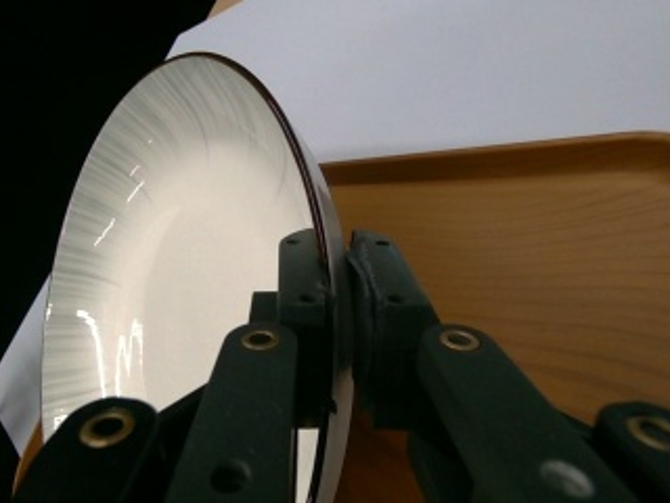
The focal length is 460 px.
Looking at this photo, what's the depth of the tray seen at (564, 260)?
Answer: 16.0 centimeters.
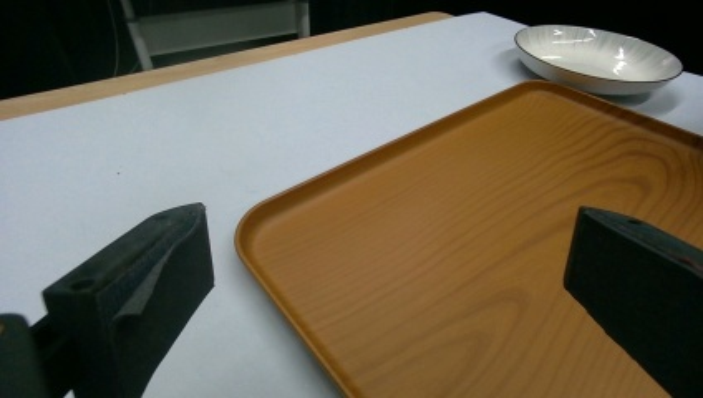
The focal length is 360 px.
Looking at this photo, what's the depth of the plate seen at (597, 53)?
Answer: 47.3 centimeters.
